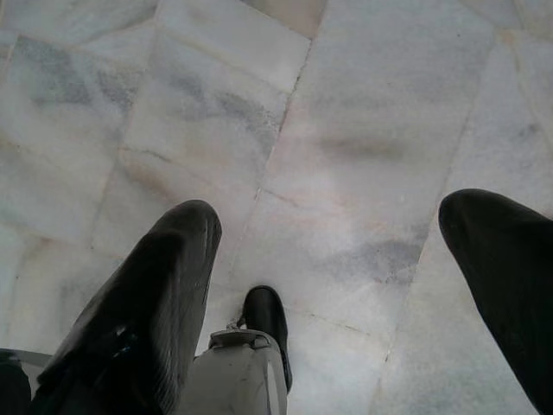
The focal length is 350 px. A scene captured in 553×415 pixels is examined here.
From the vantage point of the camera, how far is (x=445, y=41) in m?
0.67

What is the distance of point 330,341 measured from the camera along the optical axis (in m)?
0.64

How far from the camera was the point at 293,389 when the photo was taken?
0.64m

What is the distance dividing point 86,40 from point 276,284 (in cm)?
60.5

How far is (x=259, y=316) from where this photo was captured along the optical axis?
23.62 inches

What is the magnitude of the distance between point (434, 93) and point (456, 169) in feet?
0.50

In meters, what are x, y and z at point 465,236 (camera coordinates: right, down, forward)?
(0.048, 0.008, 0.090)

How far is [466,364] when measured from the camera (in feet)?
2.08

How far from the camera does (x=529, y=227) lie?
0.07m

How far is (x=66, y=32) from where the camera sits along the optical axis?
0.69 meters

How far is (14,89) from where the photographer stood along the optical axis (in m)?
0.68

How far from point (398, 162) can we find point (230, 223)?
0.34 m

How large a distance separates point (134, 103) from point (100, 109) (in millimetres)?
68

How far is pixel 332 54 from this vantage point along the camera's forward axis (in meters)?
0.67

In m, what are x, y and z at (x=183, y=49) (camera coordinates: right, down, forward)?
(-0.182, -0.300, 0.672)

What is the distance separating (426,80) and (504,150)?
0.20 meters

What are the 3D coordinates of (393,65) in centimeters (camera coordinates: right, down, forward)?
(22.2, -26.7, 66.5)

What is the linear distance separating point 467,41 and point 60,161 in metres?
0.82
